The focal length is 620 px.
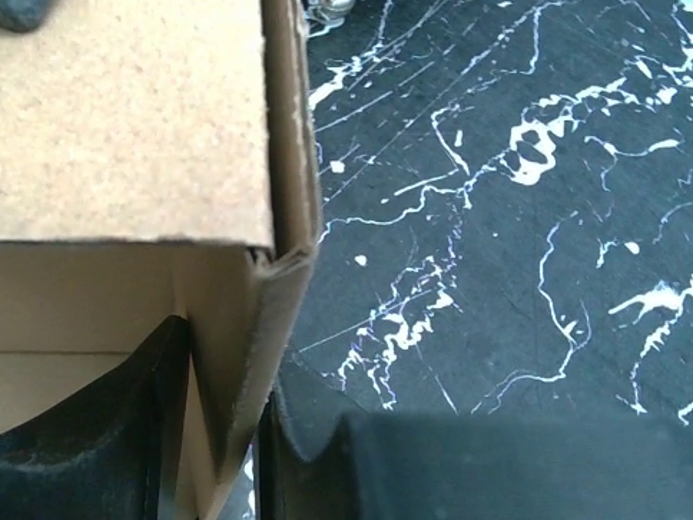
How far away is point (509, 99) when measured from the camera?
1.087 ft

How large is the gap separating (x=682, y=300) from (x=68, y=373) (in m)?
0.25

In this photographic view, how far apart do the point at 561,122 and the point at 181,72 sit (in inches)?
11.89

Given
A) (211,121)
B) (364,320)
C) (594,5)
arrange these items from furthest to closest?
(594,5), (364,320), (211,121)

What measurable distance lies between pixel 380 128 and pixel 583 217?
101 millimetres

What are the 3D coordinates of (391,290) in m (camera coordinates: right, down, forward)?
(0.017, 0.012, 0.258)

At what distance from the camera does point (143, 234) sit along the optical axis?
0.05 metres

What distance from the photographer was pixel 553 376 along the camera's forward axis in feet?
0.84

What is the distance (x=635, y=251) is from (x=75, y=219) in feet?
0.94

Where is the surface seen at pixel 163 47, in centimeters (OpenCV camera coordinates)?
(-1.8, -2.1, 5.9)

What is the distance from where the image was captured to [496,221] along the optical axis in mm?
289

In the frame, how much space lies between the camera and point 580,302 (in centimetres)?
27.6

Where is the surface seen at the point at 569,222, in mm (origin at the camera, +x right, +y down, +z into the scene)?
(98, -17, 297)

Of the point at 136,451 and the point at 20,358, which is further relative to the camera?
the point at 20,358

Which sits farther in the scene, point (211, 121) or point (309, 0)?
point (309, 0)

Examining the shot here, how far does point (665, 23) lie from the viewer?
39.2cm

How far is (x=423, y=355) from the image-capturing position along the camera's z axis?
0.25 metres

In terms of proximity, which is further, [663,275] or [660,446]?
[663,275]

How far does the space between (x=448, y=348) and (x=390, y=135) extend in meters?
0.11

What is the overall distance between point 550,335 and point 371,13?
19.5 cm

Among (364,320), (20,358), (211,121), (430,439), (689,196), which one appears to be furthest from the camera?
(689,196)

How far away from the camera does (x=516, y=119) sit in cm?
32.4

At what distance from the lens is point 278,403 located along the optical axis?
0.299ft
